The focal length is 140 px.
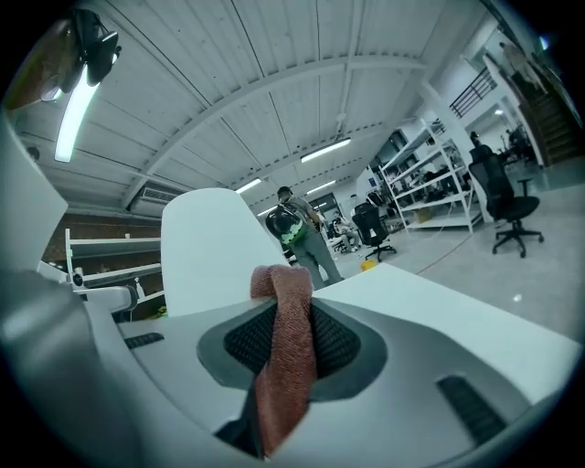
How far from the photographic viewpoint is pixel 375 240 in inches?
94.81

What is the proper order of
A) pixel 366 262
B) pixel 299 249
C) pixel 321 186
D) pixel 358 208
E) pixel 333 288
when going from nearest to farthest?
pixel 333 288 < pixel 299 249 < pixel 366 262 < pixel 358 208 < pixel 321 186

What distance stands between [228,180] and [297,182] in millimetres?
2493

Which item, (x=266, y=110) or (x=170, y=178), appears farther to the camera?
(x=170, y=178)

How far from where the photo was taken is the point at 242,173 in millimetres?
3068

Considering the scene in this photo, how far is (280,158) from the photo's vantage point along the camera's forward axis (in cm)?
308.1

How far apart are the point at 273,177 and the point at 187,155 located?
2.38 metres

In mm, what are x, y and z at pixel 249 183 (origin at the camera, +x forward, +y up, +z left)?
(2900, 1022, 958)

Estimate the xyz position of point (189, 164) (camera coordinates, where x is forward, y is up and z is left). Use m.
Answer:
(2.035, 1.173, 1.885)

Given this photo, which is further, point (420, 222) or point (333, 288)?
point (420, 222)

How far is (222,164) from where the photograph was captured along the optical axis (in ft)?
8.18

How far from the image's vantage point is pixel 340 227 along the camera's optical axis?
394.4cm

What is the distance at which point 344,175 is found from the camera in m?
4.93

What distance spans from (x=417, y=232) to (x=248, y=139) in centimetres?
420.2

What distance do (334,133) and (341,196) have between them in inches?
110.94

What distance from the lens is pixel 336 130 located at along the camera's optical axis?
104.16 inches

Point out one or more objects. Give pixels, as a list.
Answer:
- shade [211,249]
- cloth [285,352]

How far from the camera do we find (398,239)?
9.555 ft
